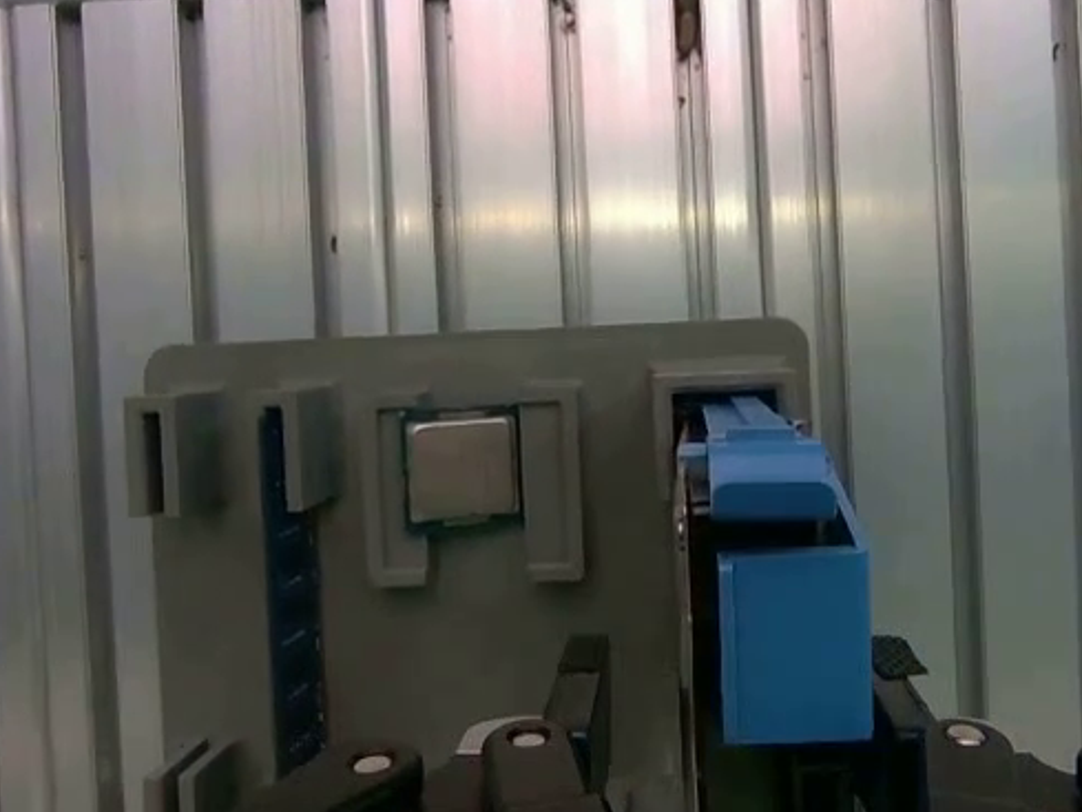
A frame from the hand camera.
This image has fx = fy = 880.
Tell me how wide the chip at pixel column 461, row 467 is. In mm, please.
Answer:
Approx. 32 mm
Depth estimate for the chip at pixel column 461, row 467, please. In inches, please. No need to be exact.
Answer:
Approx. 10 in
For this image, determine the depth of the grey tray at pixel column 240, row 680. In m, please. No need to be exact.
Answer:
Approx. 0.27 m
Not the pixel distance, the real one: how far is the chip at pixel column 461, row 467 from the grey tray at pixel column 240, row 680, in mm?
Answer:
Approx. 100 mm
